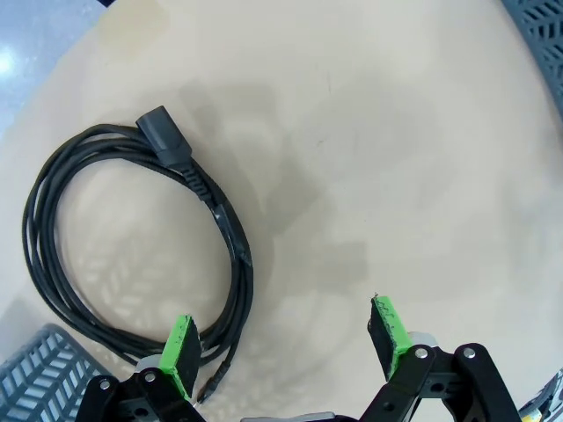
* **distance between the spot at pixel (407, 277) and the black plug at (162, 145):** 7.0 inches
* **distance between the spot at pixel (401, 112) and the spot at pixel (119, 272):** 8.2 inches
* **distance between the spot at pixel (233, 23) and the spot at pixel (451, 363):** 7.8 inches
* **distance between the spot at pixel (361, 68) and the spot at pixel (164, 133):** 4.6 inches
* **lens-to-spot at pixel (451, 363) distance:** 3.8 inches
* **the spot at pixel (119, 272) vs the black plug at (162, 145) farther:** The spot at pixel (119, 272)
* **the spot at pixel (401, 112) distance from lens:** 7.0 inches
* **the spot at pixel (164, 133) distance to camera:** 6.0 inches
